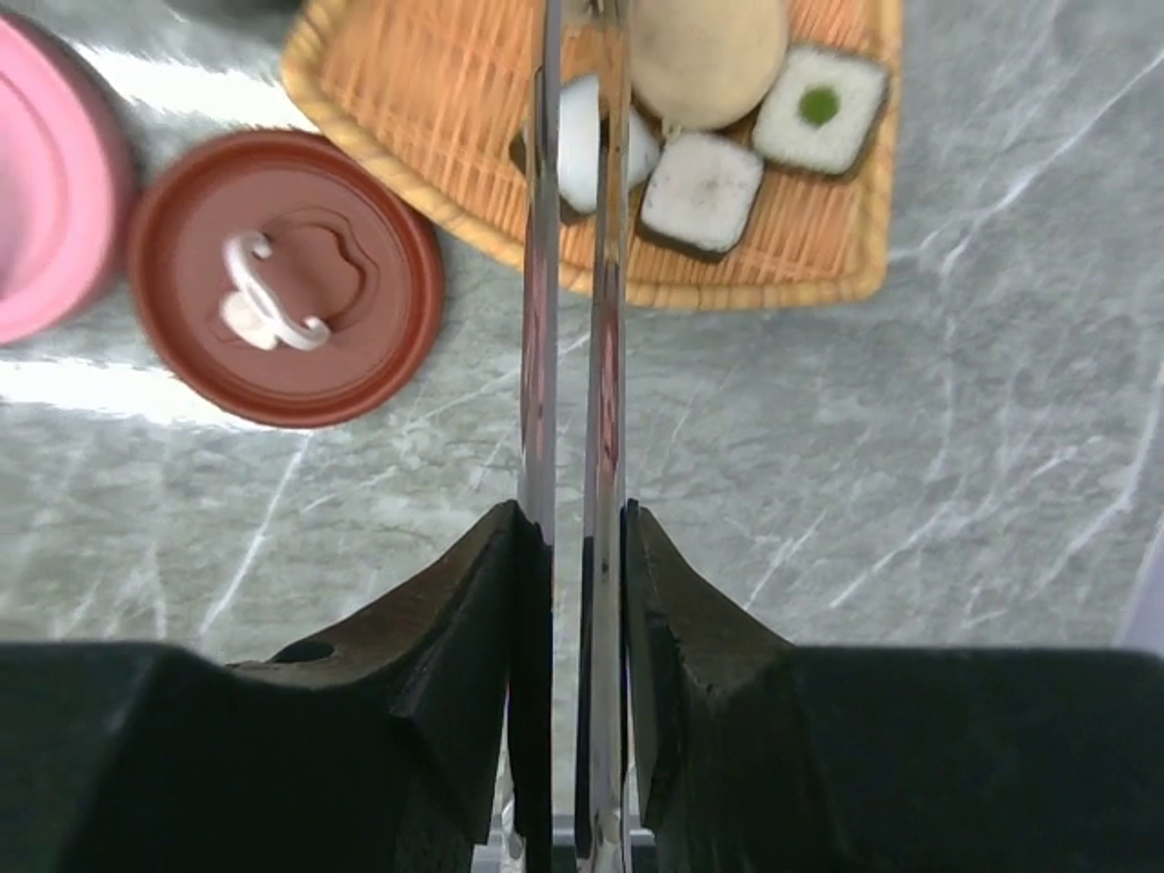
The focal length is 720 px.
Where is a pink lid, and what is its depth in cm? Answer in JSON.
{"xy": [66, 171], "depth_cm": 24.9}
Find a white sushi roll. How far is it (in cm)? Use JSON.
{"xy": [819, 117], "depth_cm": 26.1}
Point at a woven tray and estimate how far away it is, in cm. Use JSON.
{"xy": [410, 82], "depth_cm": 25.3}
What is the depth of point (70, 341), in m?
0.281
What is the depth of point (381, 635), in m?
0.081
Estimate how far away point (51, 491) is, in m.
0.297
